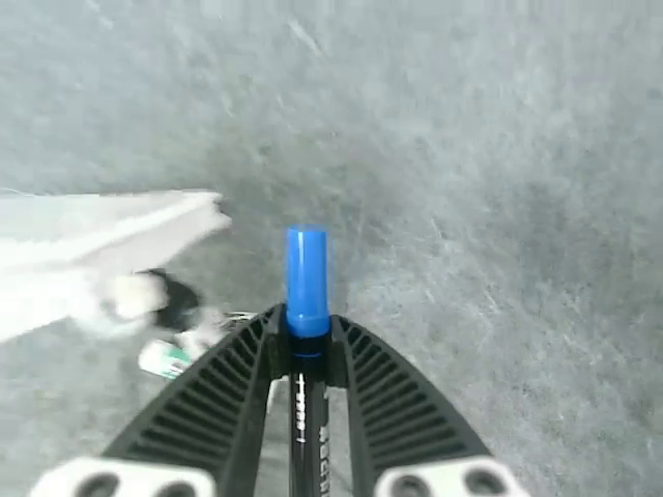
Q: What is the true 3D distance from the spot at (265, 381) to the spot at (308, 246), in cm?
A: I get 3.6 cm.
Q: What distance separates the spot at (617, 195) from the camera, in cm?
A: Maybe 28.8 cm.
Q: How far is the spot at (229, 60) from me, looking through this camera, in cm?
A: The camera is 32.8 cm from the spot at (229, 60).
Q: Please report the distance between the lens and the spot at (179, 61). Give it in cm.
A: Somewhere near 33.2 cm.
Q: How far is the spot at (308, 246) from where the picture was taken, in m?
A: It's about 0.124 m away.
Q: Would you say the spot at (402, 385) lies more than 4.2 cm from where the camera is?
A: Yes.
